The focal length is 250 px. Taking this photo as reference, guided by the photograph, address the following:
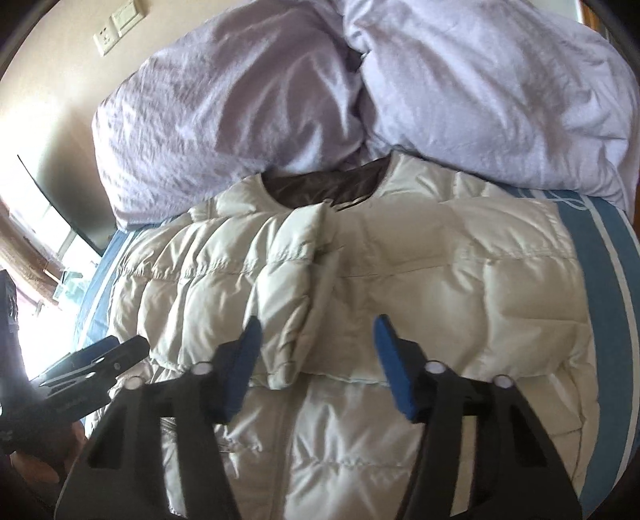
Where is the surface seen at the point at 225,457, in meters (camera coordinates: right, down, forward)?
(-0.071, 0.147, 0.128)

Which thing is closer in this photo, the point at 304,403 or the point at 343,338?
the point at 304,403

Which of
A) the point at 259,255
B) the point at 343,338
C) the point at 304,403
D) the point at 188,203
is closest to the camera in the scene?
the point at 304,403

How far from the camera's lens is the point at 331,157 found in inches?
13.09

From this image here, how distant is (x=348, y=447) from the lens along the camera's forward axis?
12.2 centimetres

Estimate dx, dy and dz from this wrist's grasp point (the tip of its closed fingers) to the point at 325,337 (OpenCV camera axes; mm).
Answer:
(3, 22, 52)

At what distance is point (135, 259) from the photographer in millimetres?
274

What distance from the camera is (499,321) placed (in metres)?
0.131

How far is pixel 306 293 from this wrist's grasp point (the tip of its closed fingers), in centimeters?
4.6

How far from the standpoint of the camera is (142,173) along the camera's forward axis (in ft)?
1.138

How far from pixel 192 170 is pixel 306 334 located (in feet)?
1.082

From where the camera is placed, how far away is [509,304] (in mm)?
132

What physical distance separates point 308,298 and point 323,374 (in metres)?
0.059

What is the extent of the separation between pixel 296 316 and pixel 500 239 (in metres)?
0.178

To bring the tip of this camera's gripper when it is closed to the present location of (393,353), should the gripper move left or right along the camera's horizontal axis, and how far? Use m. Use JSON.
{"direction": "right", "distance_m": 0.028}

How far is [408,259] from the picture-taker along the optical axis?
19.9 cm

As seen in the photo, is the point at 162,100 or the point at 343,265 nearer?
the point at 343,265

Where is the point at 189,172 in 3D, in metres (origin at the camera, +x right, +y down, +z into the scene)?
(-0.215, -0.143, 0.342)

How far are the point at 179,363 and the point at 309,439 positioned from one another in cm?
13.4

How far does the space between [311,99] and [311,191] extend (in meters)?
0.132

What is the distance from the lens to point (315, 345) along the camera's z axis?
0.178 metres

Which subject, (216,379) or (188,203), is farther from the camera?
(188,203)

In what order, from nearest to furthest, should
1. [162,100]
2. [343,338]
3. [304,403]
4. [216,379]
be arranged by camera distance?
[216,379]
[304,403]
[343,338]
[162,100]

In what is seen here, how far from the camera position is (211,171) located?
34.5 centimetres

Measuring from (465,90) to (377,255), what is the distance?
22.7 cm

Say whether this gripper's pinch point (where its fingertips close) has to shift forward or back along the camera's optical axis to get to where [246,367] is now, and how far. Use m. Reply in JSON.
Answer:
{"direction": "back", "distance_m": 0.040}

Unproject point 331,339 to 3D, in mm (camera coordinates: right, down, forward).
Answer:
(8, 60, 179)
